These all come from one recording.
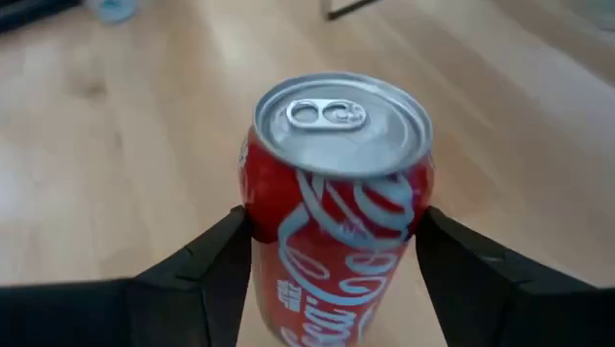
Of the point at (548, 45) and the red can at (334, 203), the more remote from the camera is the point at (548, 45).
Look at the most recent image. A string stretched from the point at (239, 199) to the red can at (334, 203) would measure 21.8 cm.
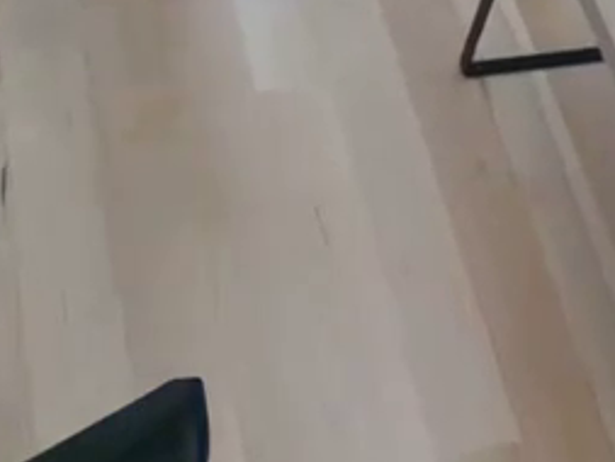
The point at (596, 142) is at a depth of 49.0 cm.
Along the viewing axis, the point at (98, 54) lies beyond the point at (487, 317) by 6.6 cm.
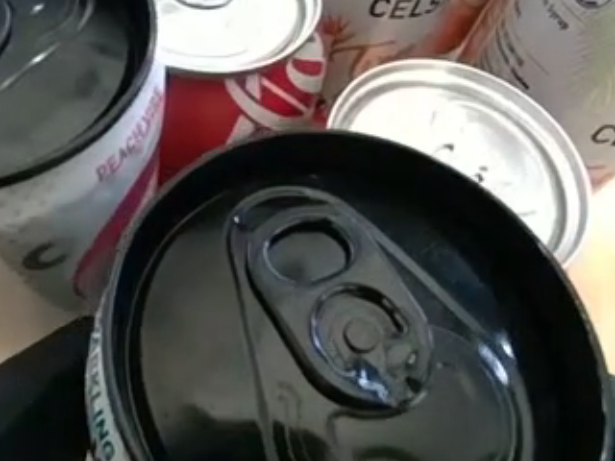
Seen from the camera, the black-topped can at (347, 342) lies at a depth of 7.4 cm.
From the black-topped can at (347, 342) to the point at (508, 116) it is 8.2 cm.
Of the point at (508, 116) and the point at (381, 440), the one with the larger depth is the point at (508, 116).
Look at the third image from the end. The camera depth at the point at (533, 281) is 6.2 cm.
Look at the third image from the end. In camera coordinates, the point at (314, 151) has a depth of 8.5 cm.
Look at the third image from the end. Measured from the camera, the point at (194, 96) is 35.6 cm away.
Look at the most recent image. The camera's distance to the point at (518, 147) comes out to 13.4 cm.
